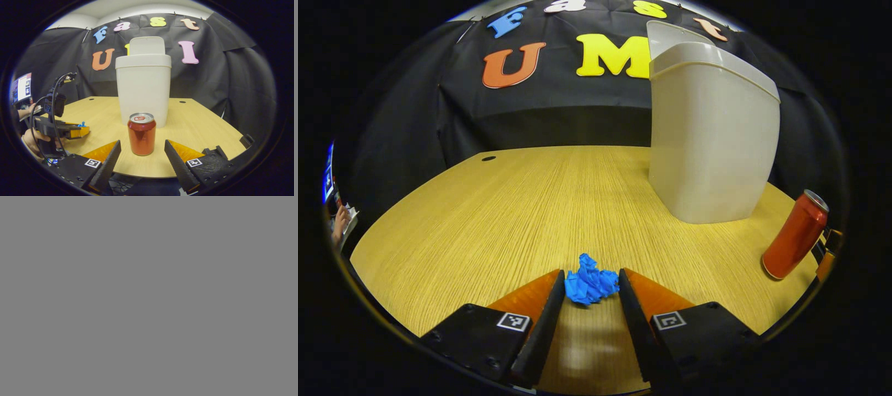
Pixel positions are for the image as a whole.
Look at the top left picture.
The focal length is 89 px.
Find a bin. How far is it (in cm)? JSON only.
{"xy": [144, 91], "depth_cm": 29.3}
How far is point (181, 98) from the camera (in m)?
0.774
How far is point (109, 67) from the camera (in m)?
0.844
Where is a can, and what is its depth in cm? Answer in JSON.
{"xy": [141, 133], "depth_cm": 16.5}
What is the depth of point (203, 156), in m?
0.065
